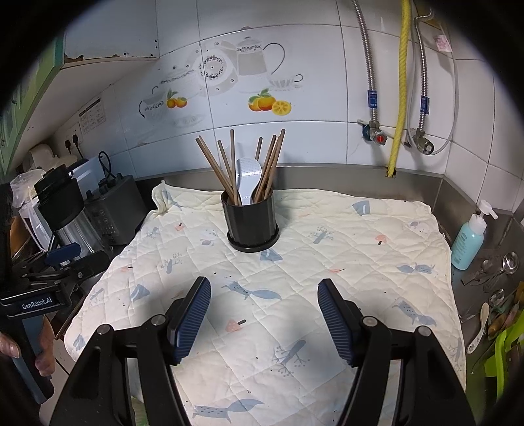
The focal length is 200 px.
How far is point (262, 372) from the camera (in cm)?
21.5
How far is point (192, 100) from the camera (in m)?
0.414
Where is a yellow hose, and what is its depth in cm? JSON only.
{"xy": [395, 153], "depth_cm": 39.1}
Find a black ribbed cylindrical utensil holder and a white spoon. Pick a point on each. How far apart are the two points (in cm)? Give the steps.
Black ribbed cylindrical utensil holder: pixel (253, 231), depth ≈ 38.1 cm
White spoon: pixel (248, 167), depth ≈ 40.9 cm
Gap across the image ≈ 13.3 cm
Depth gap = 40.9 - 38.1 = 2.8 cm
Distance = √(gap across the image² + depth gap²) = √(13.3² + 2.8²) = 13.6 cm
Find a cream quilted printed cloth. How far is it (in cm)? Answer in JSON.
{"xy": [264, 363], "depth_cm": 22.7}
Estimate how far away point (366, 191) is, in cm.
46.2
